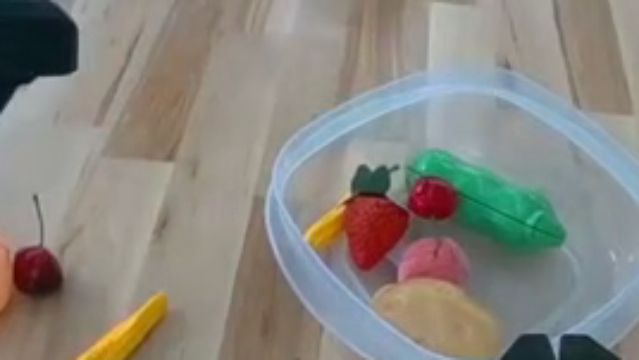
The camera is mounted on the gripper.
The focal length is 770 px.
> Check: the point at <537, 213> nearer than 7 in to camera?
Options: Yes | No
No
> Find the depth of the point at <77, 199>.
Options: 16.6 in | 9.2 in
16.6 in
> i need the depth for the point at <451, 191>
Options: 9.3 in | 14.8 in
14.8 in
